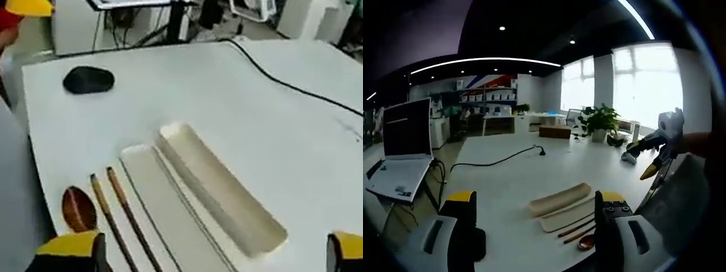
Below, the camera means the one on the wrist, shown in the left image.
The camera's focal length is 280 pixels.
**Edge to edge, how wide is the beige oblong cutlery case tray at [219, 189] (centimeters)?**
Around 5.8 cm across.

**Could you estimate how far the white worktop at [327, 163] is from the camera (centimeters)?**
The camera is 48.1 cm from the white worktop at [327, 163].

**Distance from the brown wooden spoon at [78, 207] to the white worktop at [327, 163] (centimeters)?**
approx 42.4 cm

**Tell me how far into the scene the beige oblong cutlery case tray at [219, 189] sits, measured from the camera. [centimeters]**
37.2 cm or so.

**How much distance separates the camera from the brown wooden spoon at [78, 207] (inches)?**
About 11.2 in from the camera.

